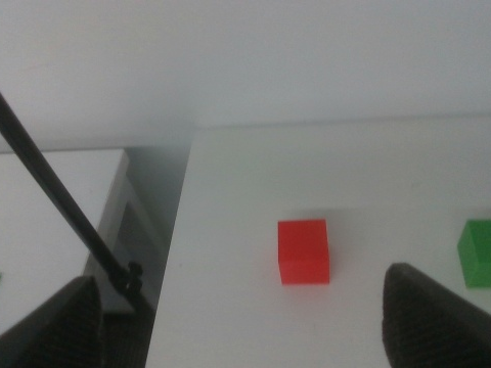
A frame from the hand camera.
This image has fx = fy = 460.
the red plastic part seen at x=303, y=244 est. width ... 4.7 centimetres.
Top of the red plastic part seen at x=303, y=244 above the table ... 4.9 centimetres.
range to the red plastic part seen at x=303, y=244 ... 45.6 centimetres.
